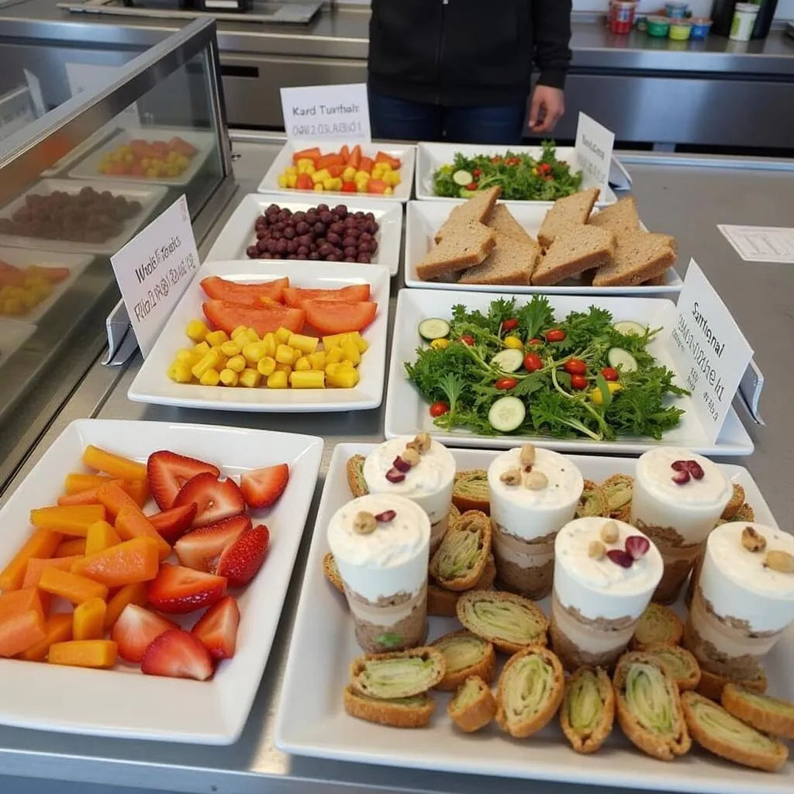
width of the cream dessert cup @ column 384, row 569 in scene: 2.3 inches
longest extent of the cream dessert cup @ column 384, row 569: 3.9 inches
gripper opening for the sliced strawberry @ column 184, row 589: 1.2 inches
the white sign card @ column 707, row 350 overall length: 5.9 inches
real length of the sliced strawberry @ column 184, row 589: 2.1 inches
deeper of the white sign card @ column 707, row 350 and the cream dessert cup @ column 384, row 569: The white sign card
